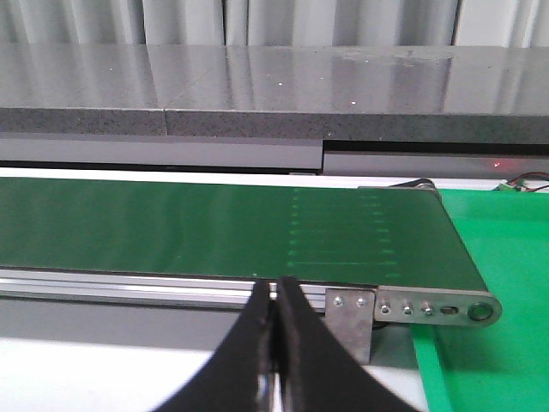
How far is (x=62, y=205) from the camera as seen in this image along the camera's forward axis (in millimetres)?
400

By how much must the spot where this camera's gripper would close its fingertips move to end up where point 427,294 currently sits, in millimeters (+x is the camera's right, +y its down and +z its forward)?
(99, 33, 163)

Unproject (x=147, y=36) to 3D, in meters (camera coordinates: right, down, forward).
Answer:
(-0.346, -0.428, 1.127)

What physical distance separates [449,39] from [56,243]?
1.05m

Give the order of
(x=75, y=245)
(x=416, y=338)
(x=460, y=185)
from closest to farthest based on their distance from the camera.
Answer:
(x=416, y=338) → (x=75, y=245) → (x=460, y=185)

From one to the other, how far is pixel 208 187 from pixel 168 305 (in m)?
0.13

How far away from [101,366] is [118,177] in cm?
34.5

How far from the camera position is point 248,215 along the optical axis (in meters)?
0.38

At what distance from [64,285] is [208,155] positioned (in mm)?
332

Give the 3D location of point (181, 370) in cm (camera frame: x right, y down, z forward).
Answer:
(-7.2, 12.9, 31.5)

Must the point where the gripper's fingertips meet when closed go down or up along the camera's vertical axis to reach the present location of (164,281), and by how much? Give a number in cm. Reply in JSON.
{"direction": "down", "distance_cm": 3.0}

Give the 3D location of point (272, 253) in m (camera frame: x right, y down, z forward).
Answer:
(-0.004, 0.044, 0.324)

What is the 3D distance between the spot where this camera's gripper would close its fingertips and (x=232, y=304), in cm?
20.0

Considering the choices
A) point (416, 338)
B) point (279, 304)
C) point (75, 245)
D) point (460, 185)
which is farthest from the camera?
point (460, 185)

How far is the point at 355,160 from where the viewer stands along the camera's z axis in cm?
60.2

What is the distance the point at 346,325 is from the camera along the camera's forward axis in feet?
0.98

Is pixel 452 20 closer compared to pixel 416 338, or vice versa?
pixel 416 338

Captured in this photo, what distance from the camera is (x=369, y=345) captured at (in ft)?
1.00

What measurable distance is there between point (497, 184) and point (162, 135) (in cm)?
46.5

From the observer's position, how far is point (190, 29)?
112.2 cm

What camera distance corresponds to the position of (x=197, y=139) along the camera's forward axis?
1.987ft

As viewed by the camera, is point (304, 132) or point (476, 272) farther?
point (304, 132)

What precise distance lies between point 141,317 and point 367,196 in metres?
0.23

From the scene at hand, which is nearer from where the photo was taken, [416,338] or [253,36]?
[416,338]

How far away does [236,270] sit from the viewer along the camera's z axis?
306mm

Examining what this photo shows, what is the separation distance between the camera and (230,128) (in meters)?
0.58

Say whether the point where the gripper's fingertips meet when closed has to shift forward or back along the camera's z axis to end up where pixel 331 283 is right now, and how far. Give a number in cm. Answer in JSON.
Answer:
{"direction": "forward", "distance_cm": 17.4}
